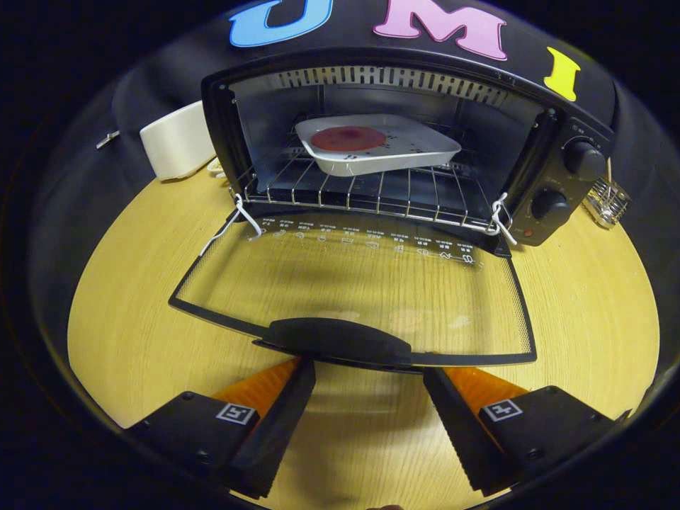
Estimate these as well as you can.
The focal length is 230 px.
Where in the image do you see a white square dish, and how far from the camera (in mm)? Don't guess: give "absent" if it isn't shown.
(407, 152), 183mm

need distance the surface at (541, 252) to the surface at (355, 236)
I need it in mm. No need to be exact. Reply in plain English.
That's roughly 224mm.

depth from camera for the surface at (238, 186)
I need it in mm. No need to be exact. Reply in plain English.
Its depth is about 189mm.

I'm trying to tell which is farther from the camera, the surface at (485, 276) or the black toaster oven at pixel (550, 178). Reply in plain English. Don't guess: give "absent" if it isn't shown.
The surface at (485, 276), it's more distant.

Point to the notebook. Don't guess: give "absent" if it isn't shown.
absent

